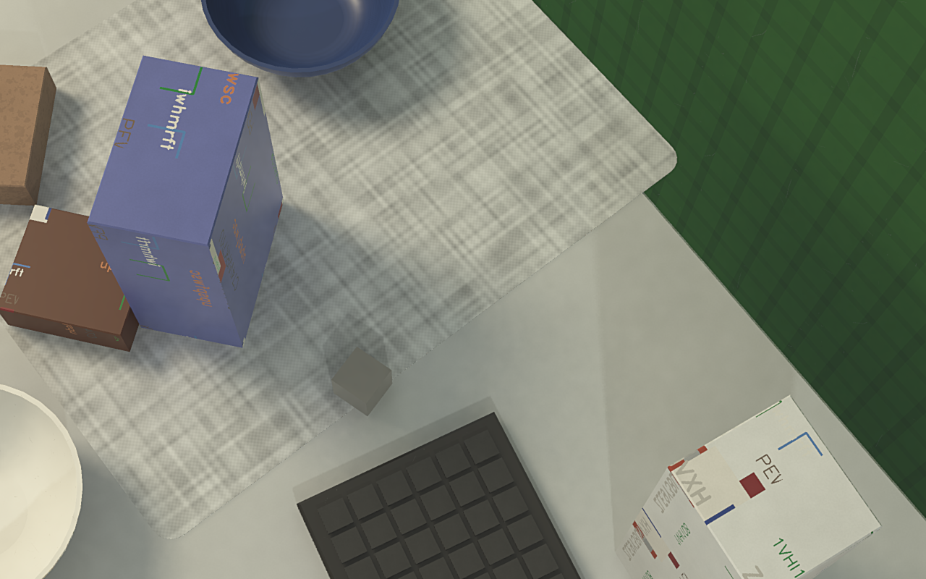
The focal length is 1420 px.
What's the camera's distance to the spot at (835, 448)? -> Looks like 86.5 cm.
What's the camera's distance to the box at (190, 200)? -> Looks like 74.3 cm.
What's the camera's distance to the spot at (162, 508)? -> Looks like 83.9 cm.
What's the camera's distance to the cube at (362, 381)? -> Looks like 84.5 cm.
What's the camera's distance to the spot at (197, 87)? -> Looks like 76.9 cm.
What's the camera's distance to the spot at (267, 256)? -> Looks like 89.8 cm.
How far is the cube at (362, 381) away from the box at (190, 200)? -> 16.6 cm
